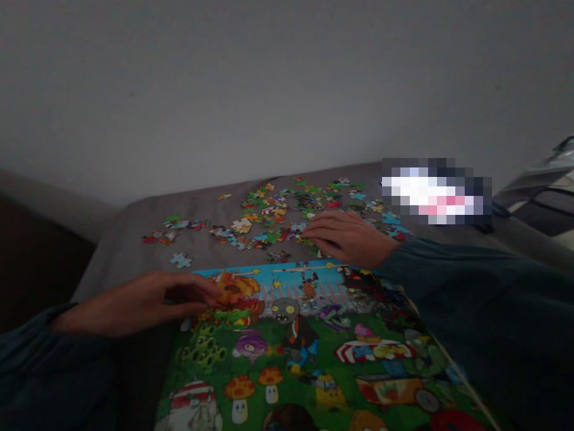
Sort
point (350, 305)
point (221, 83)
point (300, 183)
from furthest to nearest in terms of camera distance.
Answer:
point (221, 83) > point (300, 183) > point (350, 305)

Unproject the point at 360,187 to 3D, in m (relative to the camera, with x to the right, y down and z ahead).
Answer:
(0.153, -0.079, 0.449)

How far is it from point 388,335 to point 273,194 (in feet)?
1.126

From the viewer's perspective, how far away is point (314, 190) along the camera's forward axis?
0.443 metres

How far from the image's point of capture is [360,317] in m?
0.243

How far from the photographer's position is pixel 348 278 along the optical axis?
28.7 centimetres

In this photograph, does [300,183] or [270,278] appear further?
[300,183]

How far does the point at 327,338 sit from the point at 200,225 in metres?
0.295

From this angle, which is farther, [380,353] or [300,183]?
[300,183]

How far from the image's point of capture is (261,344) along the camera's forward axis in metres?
0.216

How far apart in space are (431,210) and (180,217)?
46.0 cm

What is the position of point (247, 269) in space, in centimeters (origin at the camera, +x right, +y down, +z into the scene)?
(-6.0, 10.9, 29.6)

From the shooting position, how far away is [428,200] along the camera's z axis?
15.53 inches

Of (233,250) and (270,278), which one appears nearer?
(270,278)

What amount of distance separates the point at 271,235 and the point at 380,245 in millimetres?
165

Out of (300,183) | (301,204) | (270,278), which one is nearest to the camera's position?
(270,278)

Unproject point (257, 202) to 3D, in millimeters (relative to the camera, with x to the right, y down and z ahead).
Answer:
(-61, -36, 417)

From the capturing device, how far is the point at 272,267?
0.301 metres

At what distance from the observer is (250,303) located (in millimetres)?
254

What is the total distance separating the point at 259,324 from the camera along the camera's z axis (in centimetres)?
23.4

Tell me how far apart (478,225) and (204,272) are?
435mm

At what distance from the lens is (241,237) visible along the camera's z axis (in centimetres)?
34.4

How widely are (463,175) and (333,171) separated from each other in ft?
0.804
